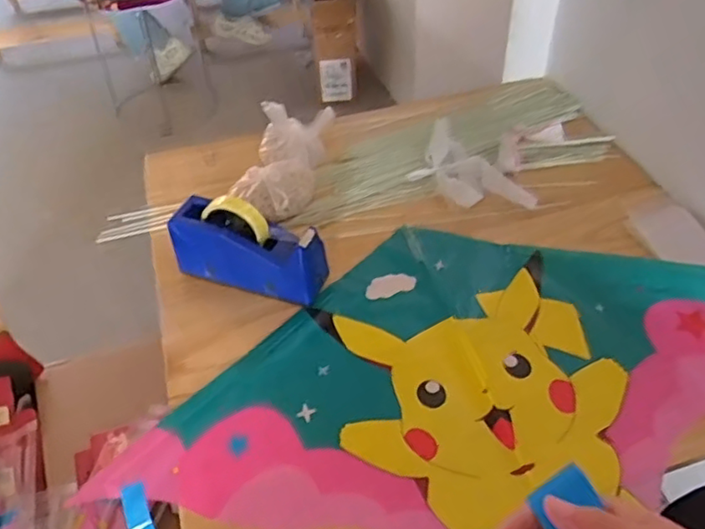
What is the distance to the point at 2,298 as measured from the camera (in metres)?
1.664

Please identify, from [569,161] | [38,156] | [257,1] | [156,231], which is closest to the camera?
[156,231]

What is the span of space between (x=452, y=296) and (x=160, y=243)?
1.415 feet

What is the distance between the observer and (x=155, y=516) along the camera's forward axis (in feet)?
2.218

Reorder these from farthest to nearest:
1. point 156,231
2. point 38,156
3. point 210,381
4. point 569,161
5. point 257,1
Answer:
point 257,1 → point 38,156 → point 569,161 → point 156,231 → point 210,381

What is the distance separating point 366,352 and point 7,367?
2.092 feet

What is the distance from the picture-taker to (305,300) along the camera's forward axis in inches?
33.42

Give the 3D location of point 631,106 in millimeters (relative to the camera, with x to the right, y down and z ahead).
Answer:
(530, -299, 1177)

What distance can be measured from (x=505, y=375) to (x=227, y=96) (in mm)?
2211

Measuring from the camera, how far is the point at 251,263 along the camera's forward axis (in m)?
0.833

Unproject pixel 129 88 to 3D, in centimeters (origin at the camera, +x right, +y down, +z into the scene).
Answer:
(-81.6, -64.3, 230.5)

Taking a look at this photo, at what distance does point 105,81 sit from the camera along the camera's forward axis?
2.254m

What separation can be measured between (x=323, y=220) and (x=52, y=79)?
5.919 ft

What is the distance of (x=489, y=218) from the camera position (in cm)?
99.9

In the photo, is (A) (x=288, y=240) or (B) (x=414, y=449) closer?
(B) (x=414, y=449)

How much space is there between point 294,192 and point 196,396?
1.210ft

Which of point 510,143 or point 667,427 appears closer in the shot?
point 667,427

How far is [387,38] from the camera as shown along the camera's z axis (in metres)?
2.384

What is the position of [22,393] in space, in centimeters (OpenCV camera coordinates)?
(-54.3, 21.2, 104.6)

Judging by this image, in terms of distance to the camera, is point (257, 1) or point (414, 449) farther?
point (257, 1)

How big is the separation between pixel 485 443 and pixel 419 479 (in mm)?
88

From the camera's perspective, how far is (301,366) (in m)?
0.794

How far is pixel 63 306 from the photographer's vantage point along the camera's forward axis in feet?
5.283
